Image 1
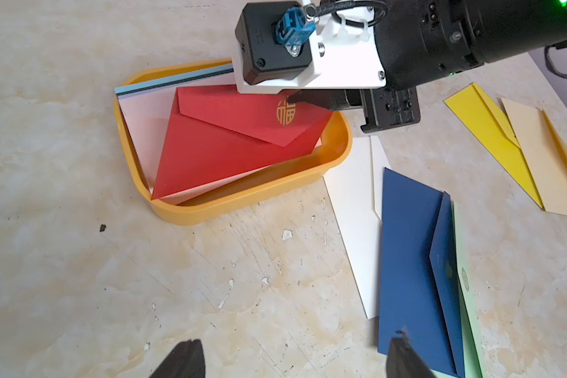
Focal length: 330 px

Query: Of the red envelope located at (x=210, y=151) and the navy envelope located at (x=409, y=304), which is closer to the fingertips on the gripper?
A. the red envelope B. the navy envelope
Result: A
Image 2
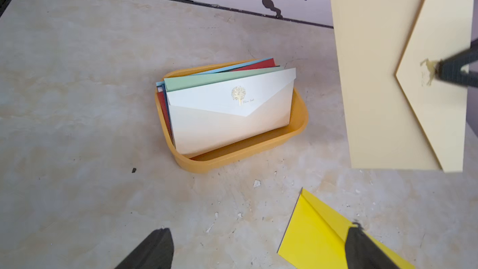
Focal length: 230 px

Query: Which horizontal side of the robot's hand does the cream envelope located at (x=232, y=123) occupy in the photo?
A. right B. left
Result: B
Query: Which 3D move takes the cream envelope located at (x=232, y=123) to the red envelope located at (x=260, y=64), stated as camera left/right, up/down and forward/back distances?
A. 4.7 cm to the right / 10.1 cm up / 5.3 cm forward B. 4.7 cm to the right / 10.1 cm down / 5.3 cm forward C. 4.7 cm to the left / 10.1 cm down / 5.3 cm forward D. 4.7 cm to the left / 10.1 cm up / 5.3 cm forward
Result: A
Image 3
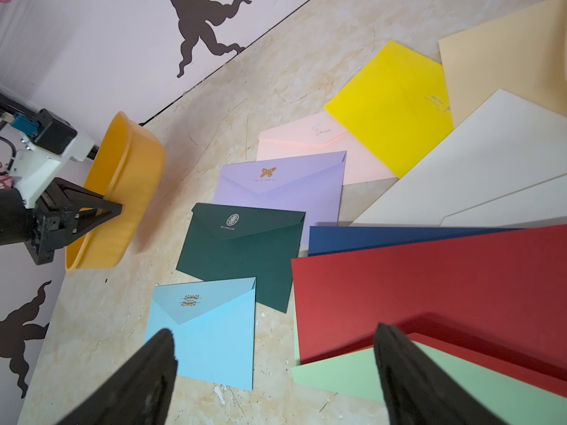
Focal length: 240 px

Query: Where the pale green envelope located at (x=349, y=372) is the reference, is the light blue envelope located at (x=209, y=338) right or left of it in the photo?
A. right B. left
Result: B
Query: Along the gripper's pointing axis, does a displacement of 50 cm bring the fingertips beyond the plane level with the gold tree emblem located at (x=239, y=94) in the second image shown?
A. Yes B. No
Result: A
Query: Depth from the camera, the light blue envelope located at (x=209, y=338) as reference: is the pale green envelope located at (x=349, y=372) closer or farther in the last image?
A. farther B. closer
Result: B
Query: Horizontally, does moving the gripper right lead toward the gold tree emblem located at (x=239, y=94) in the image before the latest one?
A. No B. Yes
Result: A
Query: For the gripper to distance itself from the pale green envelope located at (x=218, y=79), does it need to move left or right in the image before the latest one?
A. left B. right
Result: B
